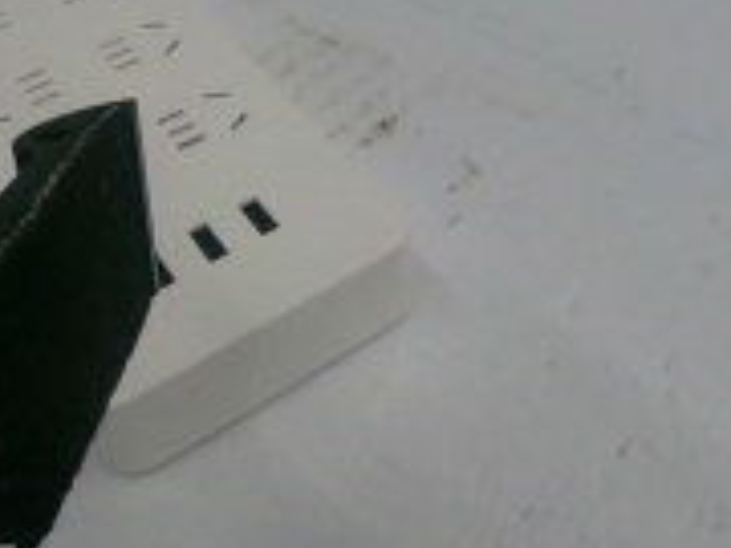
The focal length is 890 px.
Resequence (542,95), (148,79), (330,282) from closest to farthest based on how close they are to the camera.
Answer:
(330,282) → (148,79) → (542,95)

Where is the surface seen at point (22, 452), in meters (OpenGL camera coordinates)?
(-0.030, -0.016, -0.080)

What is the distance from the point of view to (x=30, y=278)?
82 mm

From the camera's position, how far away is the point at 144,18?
0.271 m

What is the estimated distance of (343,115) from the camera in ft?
0.925

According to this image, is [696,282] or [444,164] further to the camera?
[444,164]

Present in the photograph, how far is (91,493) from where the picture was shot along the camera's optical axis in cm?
20.7

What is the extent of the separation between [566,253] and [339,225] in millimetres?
69

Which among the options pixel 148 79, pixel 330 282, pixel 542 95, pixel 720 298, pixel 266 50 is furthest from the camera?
pixel 266 50

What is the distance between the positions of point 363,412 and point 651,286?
8.4 cm

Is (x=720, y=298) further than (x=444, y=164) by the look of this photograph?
No

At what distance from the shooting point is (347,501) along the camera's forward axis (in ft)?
0.661

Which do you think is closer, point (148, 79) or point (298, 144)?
point (298, 144)

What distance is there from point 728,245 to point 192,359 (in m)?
0.148

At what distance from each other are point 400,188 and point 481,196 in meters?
0.024

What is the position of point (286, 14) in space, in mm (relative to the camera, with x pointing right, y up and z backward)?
(-29, 96, -319)

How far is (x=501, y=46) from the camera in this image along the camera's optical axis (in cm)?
30.1

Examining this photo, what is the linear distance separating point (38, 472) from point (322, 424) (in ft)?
0.436

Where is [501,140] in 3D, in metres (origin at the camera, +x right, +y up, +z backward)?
(0.042, 0.042, -0.271)

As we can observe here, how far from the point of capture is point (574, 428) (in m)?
0.210

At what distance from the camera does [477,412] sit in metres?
0.214

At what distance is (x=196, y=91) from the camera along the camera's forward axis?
0.812 feet

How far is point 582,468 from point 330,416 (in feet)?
0.196
